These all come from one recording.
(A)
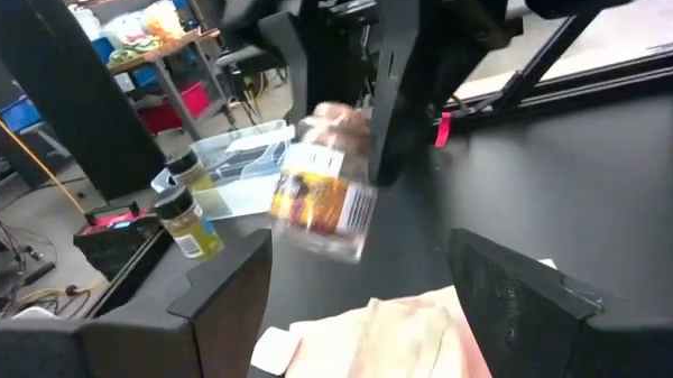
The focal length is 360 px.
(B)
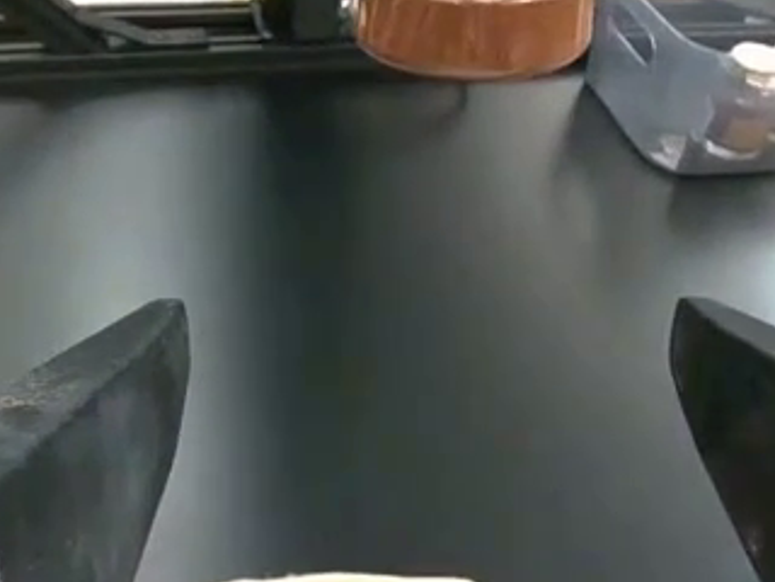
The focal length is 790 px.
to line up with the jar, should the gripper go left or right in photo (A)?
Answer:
left
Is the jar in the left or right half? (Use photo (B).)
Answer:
right
